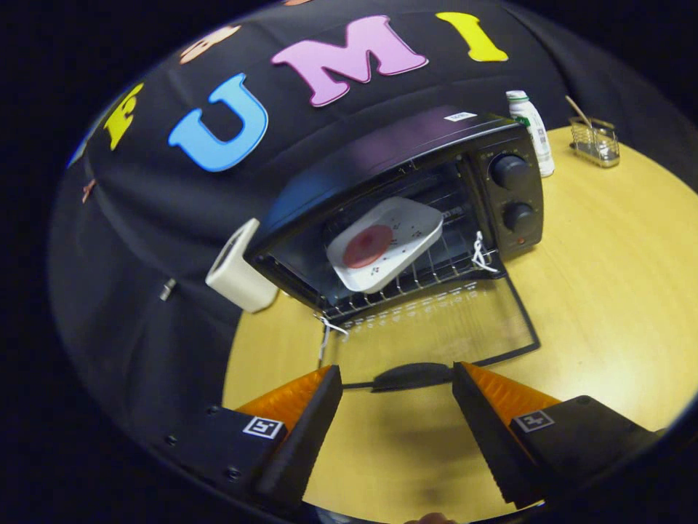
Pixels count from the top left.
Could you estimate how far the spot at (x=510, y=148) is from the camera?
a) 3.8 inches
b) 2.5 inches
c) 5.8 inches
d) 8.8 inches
c)
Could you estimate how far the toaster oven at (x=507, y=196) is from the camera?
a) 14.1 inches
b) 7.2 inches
b)
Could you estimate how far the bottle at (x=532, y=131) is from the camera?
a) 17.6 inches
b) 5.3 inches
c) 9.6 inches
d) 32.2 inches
c)
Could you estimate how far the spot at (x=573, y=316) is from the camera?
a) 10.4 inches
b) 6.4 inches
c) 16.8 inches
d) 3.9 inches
b)
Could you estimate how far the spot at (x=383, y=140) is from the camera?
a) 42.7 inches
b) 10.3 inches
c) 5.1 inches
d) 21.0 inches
b)
